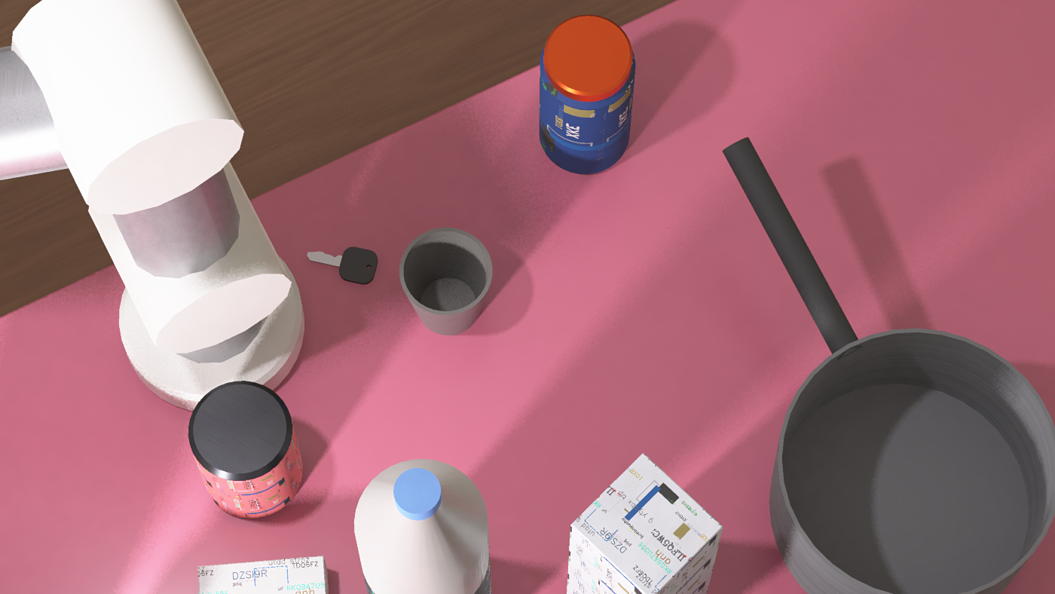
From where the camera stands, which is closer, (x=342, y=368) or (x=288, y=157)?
(x=342, y=368)

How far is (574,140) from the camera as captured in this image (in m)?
2.199

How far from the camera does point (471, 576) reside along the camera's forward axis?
1947 mm

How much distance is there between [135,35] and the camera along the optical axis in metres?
1.750

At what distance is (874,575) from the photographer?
2156 mm

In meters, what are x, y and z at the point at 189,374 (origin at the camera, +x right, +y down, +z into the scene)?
(-0.249, 0.057, 2.175)

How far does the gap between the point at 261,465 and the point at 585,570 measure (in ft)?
0.794

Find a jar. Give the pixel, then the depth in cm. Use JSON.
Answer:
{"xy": [586, 94], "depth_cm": 212.3}

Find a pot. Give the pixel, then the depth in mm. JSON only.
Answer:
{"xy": [900, 447], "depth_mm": 2189}

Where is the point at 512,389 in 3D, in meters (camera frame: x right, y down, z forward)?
(-0.012, 0.069, 2.208)

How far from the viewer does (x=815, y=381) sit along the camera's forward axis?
211.3 cm

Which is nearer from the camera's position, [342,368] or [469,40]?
[342,368]

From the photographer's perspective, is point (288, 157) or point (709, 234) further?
point (288, 157)

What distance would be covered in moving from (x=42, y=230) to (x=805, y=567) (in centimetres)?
111.1

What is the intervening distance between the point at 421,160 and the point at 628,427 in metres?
0.266

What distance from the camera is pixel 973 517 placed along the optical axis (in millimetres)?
2171

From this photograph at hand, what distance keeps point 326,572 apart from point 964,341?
0.491 metres

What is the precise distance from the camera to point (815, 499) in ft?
7.138

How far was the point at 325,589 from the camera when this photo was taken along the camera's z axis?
2.118m
